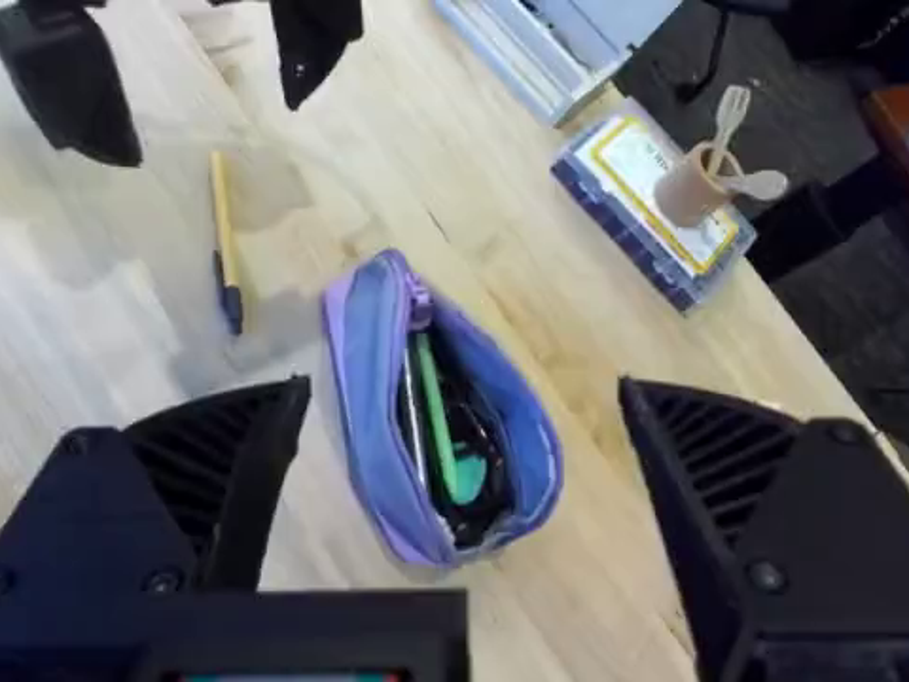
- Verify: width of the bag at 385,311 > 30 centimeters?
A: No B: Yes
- A
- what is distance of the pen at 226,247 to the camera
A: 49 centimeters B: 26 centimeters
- A
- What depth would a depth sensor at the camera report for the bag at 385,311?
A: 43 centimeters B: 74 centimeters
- A
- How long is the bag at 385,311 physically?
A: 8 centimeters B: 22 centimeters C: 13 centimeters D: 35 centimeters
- B
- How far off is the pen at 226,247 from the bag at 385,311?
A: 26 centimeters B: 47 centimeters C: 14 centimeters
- C
